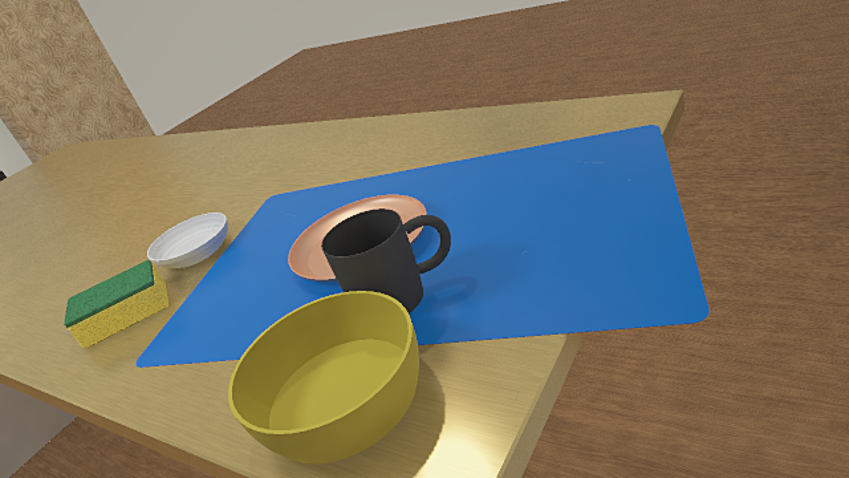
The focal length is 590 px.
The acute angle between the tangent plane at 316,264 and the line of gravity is 89°.
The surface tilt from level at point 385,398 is 85°.
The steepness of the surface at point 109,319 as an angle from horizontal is 89°.
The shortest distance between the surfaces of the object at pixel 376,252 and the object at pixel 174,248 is 25.5 cm.
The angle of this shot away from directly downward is 60°.
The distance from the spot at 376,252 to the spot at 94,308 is 35.3 cm.
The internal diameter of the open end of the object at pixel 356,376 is 13.7 cm.
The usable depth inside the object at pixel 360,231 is 7.4 cm.
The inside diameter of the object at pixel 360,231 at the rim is 7.0 cm.
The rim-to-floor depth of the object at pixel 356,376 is 4.3 cm.
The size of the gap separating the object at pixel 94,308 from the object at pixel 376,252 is 24.7 cm.
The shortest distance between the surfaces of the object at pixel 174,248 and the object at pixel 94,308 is 1.1 cm.
